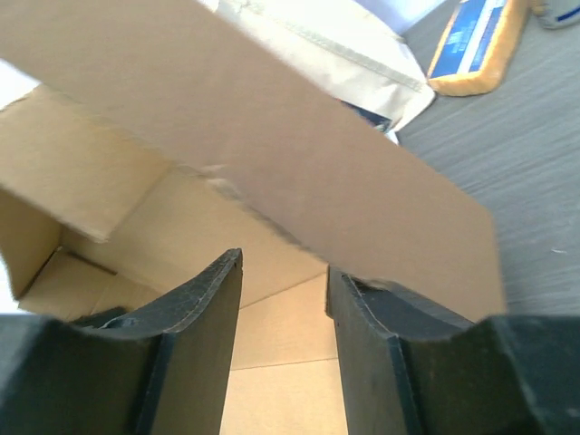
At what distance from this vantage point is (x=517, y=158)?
314 mm

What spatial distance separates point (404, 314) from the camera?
0.271 feet

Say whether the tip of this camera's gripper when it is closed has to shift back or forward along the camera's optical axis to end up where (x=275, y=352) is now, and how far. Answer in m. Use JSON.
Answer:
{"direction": "forward", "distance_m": 0.120}

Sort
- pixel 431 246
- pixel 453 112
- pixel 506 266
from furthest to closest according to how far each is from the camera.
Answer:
pixel 453 112 → pixel 506 266 → pixel 431 246

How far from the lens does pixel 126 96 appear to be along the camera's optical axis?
98mm

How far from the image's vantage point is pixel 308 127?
120 millimetres

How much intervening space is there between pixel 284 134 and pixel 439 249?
0.245ft

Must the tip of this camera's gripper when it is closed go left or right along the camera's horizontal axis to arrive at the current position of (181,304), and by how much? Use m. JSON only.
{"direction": "left", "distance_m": 0.025}

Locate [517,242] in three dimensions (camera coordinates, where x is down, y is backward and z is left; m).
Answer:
(0.021, -0.287, -0.185)

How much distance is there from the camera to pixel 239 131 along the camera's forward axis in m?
0.105

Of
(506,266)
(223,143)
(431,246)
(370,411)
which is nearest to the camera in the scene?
(370,411)

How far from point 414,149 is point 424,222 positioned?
0.992 feet

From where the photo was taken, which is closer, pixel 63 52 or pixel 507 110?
pixel 63 52

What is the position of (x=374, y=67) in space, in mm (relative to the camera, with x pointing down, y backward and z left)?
(-168, -396, -93)

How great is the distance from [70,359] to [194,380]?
44mm

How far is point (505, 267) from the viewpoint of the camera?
0.288 m

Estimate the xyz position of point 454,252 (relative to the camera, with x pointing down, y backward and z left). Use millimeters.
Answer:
(14, -141, -65)

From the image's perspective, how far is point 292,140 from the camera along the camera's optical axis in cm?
11.4

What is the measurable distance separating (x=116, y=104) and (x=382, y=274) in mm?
94

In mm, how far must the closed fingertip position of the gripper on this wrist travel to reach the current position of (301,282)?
136

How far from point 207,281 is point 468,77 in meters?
0.356

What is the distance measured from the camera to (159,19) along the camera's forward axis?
0.364 ft

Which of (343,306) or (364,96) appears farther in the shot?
(364,96)

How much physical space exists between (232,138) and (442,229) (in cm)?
9.1

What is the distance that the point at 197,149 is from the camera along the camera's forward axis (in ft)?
0.319

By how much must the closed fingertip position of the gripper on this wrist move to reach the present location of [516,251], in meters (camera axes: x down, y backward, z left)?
(0.010, -0.137, -0.186)

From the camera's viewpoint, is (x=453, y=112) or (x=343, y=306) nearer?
(x=343, y=306)
